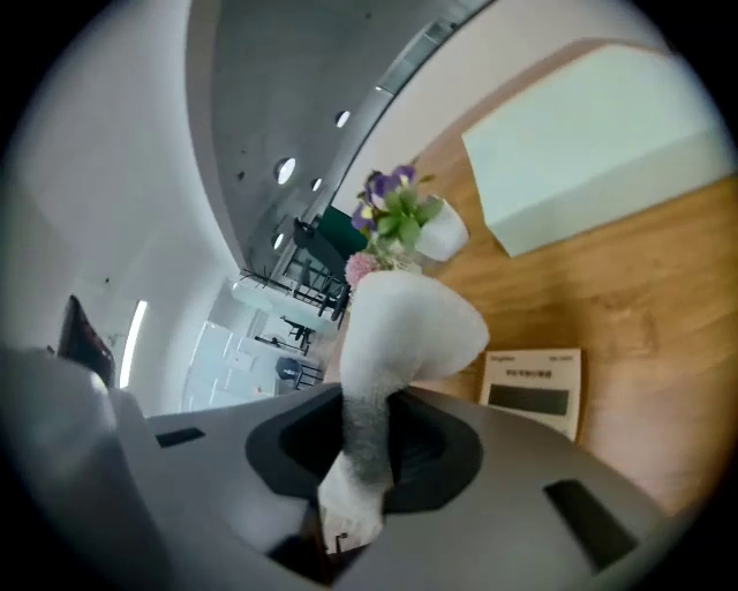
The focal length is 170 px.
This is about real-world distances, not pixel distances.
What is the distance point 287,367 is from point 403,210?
3.233 meters

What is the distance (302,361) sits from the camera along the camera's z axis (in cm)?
292.9

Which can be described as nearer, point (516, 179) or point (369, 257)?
point (516, 179)

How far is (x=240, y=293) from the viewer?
9.734ft

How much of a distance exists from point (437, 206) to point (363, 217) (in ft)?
0.283

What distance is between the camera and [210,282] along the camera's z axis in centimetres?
246.3

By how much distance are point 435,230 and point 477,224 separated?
7.6 cm

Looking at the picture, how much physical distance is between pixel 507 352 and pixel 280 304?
353.6 cm

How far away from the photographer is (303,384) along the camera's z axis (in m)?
2.644

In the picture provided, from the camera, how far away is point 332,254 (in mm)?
1177

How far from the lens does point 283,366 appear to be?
2712 millimetres

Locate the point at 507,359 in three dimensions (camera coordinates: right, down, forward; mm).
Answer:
(104, 50, 108)

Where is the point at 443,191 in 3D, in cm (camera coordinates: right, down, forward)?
(16.1, -22.9, 33.8)

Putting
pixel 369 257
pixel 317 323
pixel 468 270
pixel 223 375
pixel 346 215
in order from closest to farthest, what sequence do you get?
pixel 468 270 < pixel 369 257 < pixel 346 215 < pixel 223 375 < pixel 317 323

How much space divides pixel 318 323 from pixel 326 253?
8.676 feet

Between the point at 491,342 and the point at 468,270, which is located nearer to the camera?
the point at 491,342

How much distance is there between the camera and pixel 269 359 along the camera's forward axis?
274.4 centimetres

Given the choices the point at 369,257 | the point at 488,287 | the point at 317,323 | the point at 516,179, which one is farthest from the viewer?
the point at 317,323

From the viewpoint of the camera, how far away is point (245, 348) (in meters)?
2.620

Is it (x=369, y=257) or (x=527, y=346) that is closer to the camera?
(x=527, y=346)

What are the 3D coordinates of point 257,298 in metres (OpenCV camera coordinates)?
(-2.204, 0.085, 3.054)

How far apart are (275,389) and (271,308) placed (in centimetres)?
159.4

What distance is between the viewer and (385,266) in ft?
0.916
